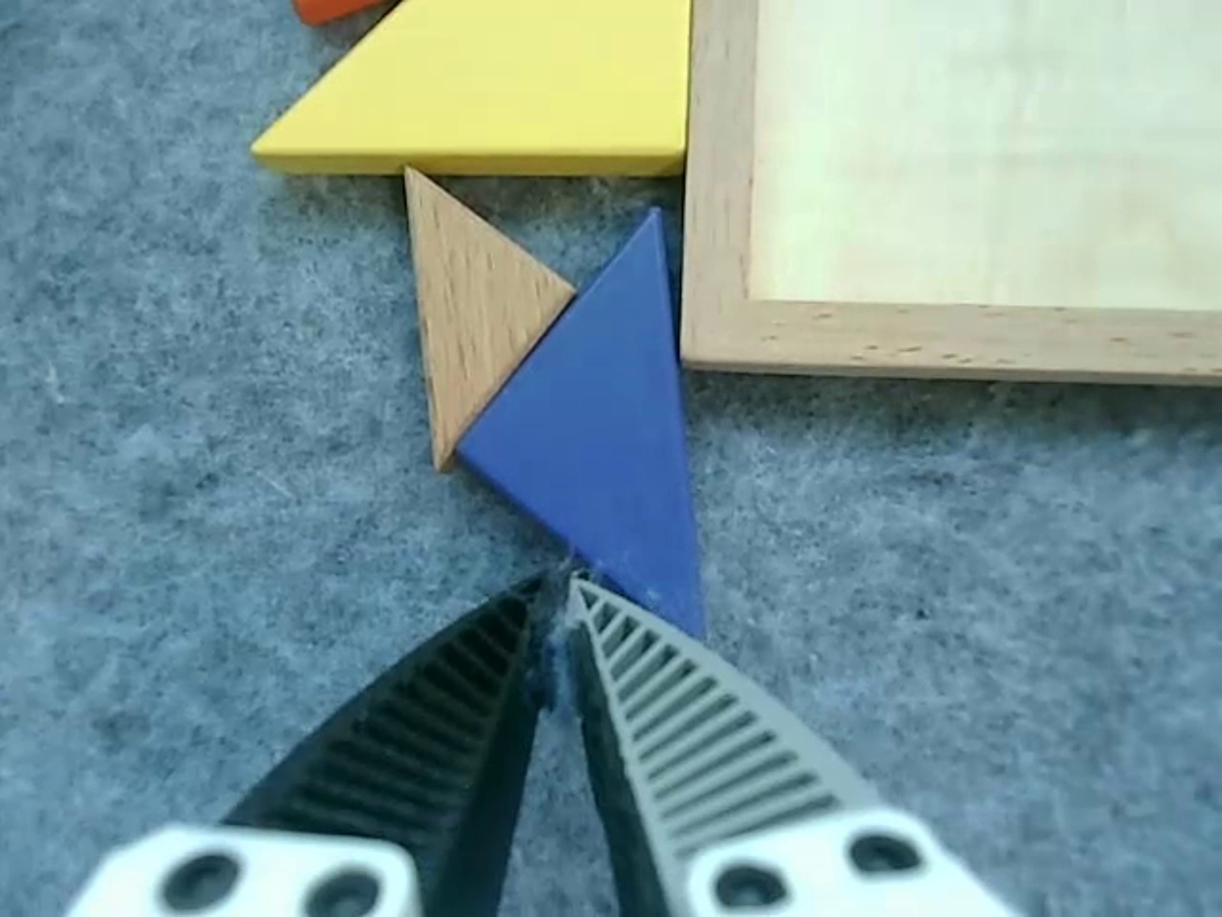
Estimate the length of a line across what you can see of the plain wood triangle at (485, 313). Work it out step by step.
True size ≈ 2.2 cm
Endpoints: (419, 320), (564, 305)
Size in pixels = √((564 − 419)² + (320 − 305)²) = 146 px
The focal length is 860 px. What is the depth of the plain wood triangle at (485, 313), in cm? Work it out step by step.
Distance = focal length × true size ÷ size in pixels = 860 × 2.2 ÷ 146 = 13.0 cm
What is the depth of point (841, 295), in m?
0.13
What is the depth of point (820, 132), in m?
0.13
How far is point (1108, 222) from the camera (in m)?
0.13
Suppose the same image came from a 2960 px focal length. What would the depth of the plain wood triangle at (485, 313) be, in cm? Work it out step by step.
Distance = focal length × true size ÷ size in pixels = 2960 × 2.2 ÷ 146 = 44.6 cm
